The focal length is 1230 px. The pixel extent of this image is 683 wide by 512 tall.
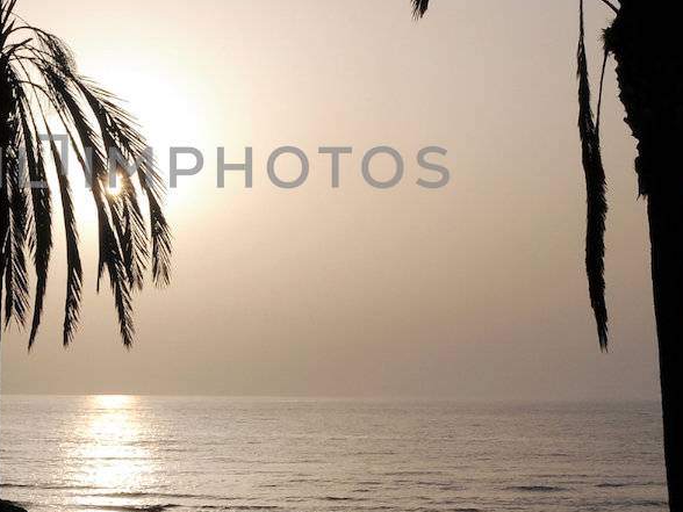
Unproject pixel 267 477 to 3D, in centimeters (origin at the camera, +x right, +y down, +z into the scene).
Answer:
(-451, 1313, 7452)

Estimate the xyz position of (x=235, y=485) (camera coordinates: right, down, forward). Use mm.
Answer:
(-5857, 12425, 67769)

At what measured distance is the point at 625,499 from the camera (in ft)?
197

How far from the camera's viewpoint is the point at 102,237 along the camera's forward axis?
13388 mm

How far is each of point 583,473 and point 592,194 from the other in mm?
66739

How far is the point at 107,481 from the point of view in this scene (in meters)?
71.5

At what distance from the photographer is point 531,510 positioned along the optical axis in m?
53.8

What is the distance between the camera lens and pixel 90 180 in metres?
13.3

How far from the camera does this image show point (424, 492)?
206ft

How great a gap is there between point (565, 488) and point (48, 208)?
184 ft

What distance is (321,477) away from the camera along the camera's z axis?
7328 cm

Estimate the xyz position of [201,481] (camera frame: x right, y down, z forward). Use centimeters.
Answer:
(-824, 1310, 7256)

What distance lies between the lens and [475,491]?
63.4 m

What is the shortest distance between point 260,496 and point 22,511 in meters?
17.0

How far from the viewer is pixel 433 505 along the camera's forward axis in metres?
55.7
